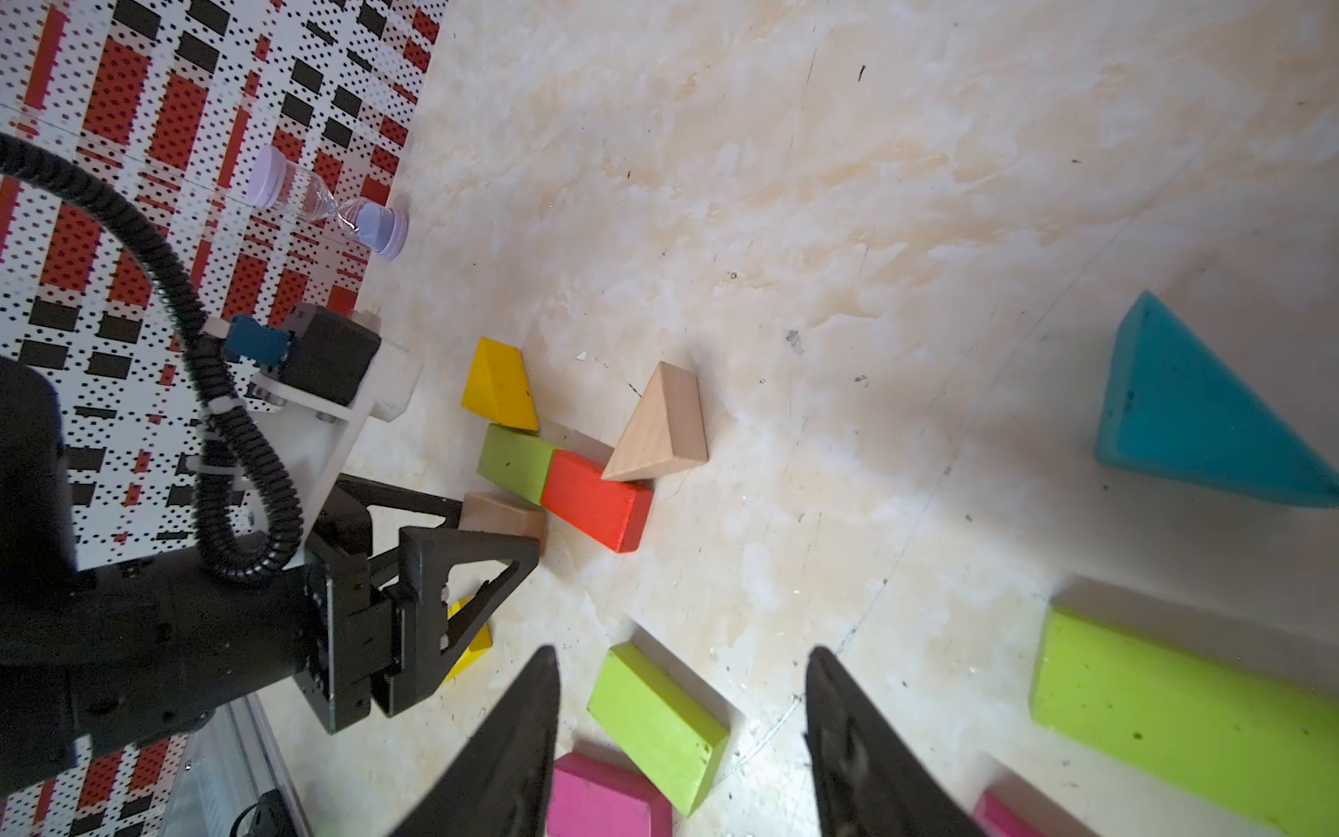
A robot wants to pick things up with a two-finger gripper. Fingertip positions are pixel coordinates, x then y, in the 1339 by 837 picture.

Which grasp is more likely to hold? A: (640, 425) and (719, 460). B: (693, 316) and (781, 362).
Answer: A

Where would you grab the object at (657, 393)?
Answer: [[635, 384], [714, 519]]

